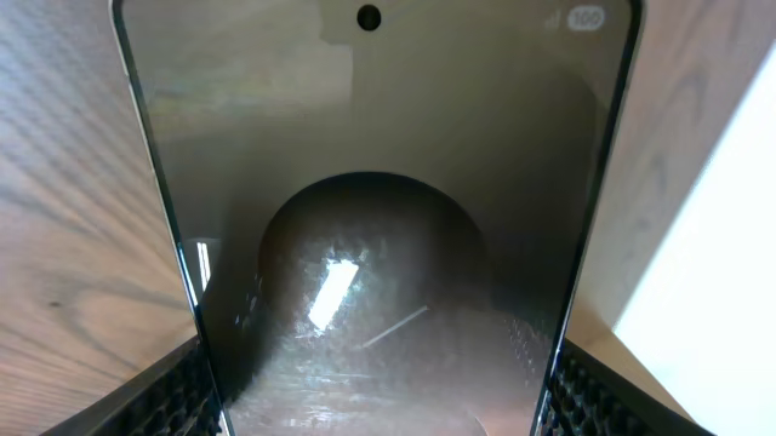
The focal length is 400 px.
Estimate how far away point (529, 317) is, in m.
0.09
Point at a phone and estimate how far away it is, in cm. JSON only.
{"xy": [381, 131], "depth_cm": 7.1}
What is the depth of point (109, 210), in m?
0.20
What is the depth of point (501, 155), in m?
0.07
